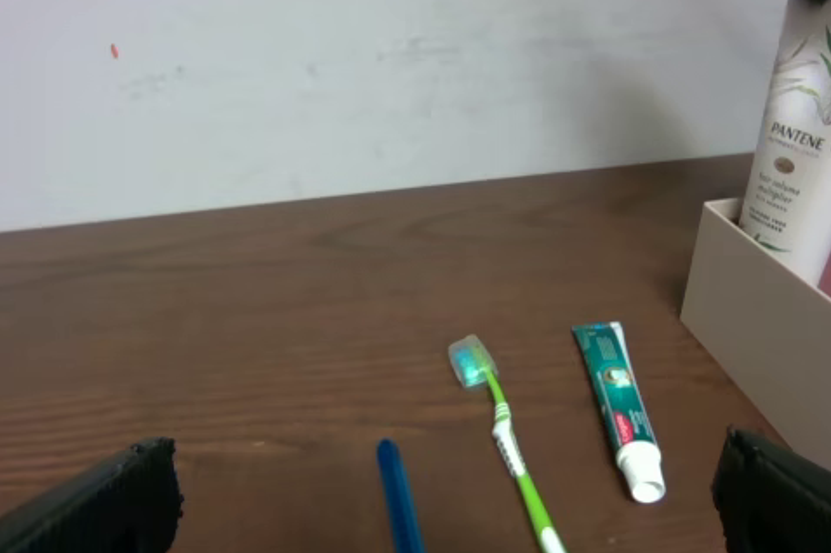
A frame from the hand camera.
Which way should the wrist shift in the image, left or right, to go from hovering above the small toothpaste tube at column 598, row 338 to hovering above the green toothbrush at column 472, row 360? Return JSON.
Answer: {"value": "left"}
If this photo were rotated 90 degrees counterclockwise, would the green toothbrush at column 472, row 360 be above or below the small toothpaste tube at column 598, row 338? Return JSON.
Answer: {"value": "below"}
